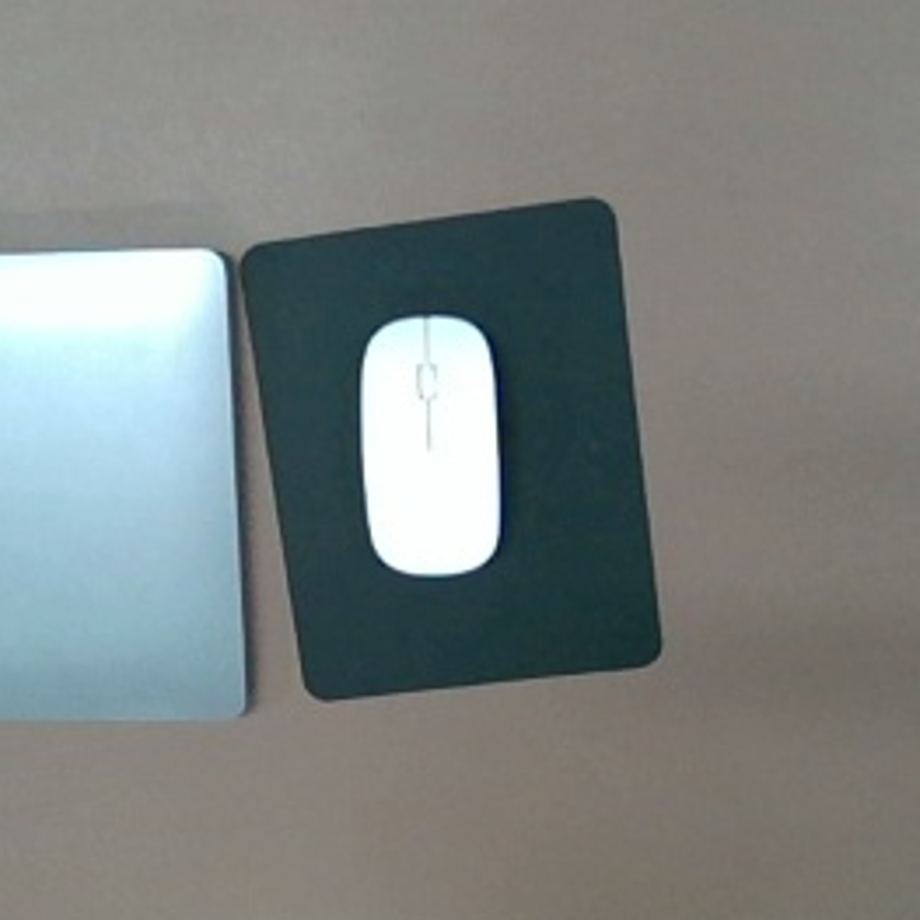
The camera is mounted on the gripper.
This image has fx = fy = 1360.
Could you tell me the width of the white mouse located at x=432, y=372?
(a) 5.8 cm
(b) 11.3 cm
a
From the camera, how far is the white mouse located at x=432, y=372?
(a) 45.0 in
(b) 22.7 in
b
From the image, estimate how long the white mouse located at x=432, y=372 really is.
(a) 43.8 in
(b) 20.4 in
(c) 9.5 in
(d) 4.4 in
d
